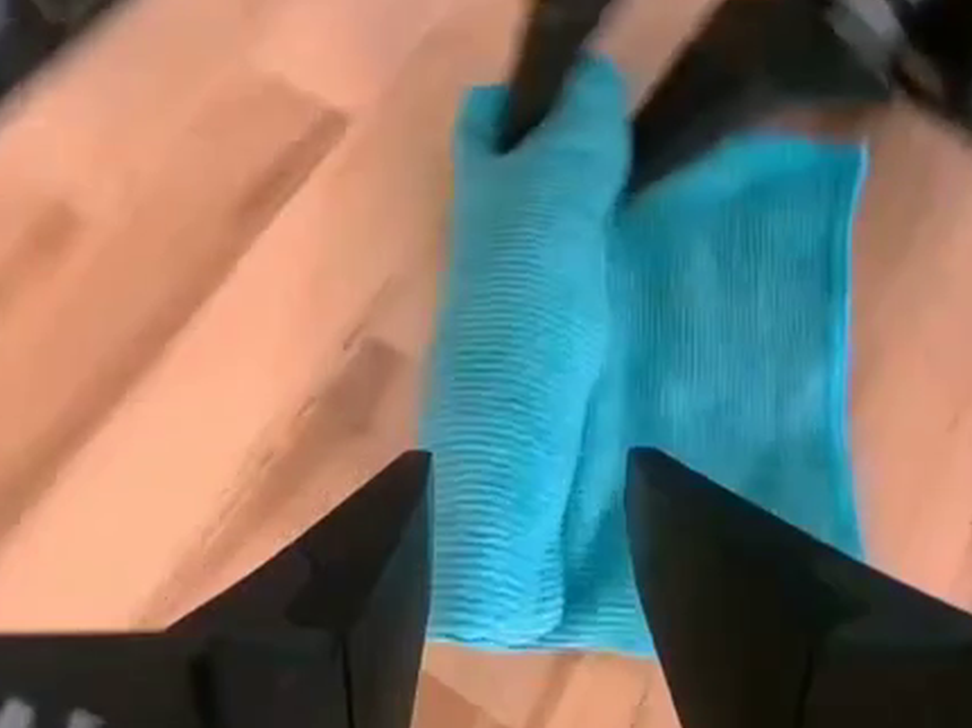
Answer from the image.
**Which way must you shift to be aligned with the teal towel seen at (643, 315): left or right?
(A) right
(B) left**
(A)

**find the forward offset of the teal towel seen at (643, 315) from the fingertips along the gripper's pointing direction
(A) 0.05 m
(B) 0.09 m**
(B)

